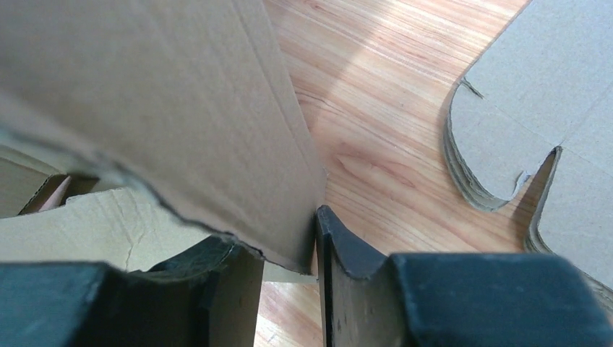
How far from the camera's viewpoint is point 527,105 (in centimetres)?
16.3

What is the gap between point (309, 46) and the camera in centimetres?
21.1

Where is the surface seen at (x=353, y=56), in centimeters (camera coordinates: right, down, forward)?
(3.3, -7.6, 20.2)

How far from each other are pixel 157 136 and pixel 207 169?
0.049 ft

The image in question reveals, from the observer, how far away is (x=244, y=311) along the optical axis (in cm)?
9.9

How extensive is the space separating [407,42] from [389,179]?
92 millimetres

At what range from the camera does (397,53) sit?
0.197m

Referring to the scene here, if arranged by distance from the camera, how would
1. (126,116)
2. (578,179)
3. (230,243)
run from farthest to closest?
(578,179)
(230,243)
(126,116)

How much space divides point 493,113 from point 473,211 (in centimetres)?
5.3

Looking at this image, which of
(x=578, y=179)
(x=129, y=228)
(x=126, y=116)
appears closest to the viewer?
(x=126, y=116)

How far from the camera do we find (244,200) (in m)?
0.084

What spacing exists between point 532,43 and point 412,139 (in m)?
0.082

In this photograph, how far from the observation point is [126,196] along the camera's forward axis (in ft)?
0.660

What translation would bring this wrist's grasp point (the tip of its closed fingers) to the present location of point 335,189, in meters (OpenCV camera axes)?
(0.025, -0.007, 0.032)

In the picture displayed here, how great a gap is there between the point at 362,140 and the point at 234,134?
11.9cm

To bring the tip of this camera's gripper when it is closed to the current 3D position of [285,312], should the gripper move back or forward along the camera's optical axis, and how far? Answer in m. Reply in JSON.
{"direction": "forward", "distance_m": 0.020}

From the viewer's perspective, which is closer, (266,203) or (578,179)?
(266,203)

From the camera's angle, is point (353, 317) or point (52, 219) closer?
point (353, 317)

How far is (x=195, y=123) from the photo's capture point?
66 mm

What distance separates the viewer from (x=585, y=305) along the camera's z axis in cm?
3.2

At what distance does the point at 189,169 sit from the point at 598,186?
0.184 metres

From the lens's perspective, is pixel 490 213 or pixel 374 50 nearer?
pixel 490 213

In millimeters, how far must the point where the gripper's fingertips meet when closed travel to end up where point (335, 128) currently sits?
67

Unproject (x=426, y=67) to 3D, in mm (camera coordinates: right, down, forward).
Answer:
(76, -64, 191)

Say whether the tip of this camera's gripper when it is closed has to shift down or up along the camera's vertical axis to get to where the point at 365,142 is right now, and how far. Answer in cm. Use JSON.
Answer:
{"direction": "up", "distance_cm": 3.6}

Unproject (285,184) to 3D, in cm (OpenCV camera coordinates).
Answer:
(-0.6, 0.5, 11.0)

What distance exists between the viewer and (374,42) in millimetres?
202
